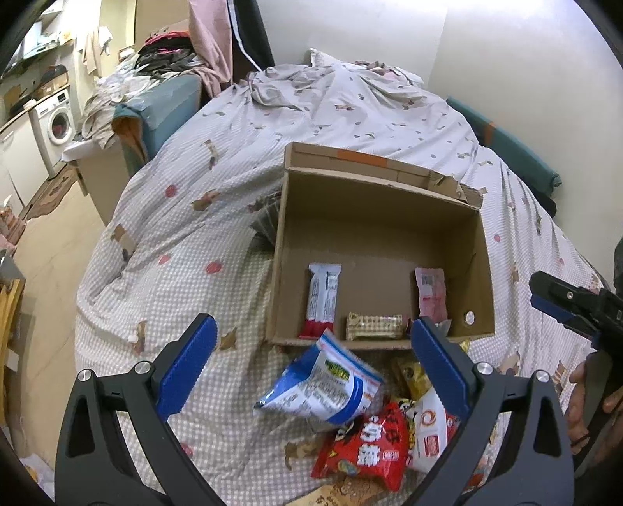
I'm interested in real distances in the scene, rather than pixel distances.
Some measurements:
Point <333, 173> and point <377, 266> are 6.0 inches apart.
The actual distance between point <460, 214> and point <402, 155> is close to 15.7 inches.
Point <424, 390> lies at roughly 8.2 inches from the camera.
